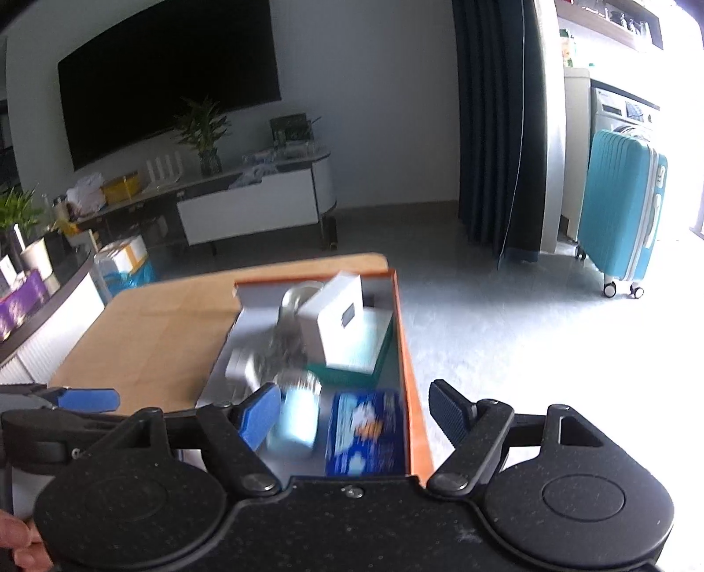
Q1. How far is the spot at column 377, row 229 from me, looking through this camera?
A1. 164 centimeters

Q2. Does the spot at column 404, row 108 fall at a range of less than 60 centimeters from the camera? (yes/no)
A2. No

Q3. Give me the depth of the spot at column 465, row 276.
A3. 122 centimeters

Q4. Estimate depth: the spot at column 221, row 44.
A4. 113 centimeters

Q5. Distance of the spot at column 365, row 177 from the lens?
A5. 168 centimeters

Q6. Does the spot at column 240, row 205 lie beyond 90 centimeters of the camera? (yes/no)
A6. Yes

